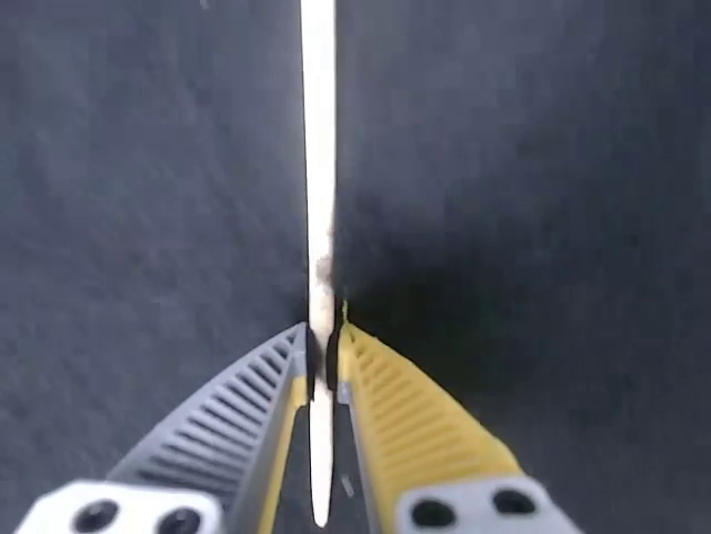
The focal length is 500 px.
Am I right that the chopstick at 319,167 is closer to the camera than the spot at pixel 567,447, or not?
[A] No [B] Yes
[B] Yes
